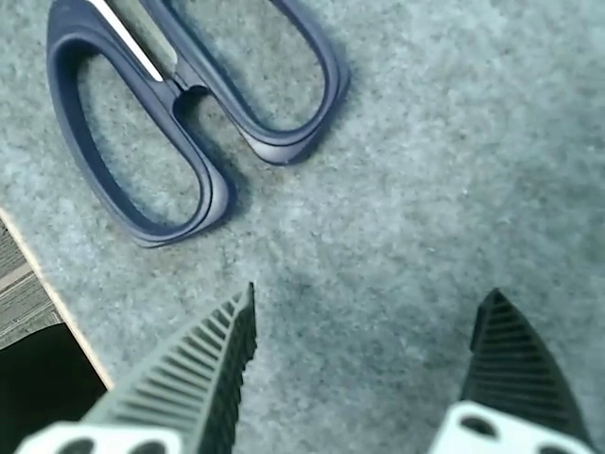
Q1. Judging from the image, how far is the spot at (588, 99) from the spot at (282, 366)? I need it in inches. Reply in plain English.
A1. Estimated: 4.4 in.

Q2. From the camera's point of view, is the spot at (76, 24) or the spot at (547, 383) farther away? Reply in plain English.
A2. Probably the spot at (76, 24).

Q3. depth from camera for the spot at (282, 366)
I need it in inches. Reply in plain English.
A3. It's 5.1 in away.

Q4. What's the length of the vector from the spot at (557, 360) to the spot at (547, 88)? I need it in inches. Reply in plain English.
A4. Approximately 2.9 in.

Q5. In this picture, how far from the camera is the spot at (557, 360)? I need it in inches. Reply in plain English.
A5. That's 4.7 in.

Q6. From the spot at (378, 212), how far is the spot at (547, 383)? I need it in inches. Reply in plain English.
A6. Looks like 2.3 in.

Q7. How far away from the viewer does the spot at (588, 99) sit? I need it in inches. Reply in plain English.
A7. 4.4 in from the camera.

